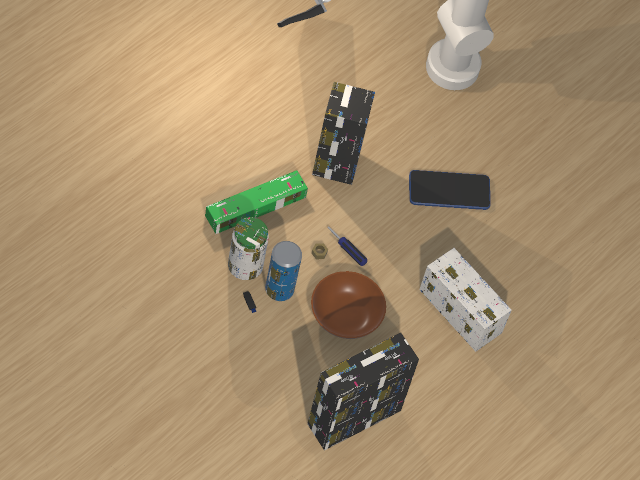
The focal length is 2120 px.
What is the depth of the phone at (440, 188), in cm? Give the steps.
True span ≈ 15.0 cm
Opposite edges: (409, 187), (489, 192)
Span in pixels = sqrt((489 - 409)^2 + (192 - 187)^2) = 80 px
Depth = focal length * true span / span in pixels = 2120 * 15.0 / 80 = 397.5 cm
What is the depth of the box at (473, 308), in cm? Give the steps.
True span ≈ 17.7 cm
Opposite edges: (432, 263), (498, 335)
Span in pixels = sqrt((498 - 432)^2 + (335 - 263)^2) = 98 px
Depth = focal length * true span / span in pixels = 2120 * 17.7 / 98 = 382.9 cm
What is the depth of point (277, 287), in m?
3.747
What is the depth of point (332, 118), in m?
3.761
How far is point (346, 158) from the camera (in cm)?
386.0
